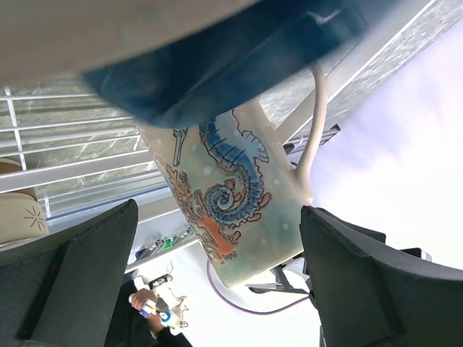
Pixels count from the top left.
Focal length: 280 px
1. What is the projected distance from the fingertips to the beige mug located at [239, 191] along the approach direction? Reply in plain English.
Along the tool axis, the beige mug located at [239, 191] sits beyond the tool tip by 1.6 cm.
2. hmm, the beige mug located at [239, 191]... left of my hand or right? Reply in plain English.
Horizontally, the beige mug located at [239, 191] is offset from the gripper to the right.
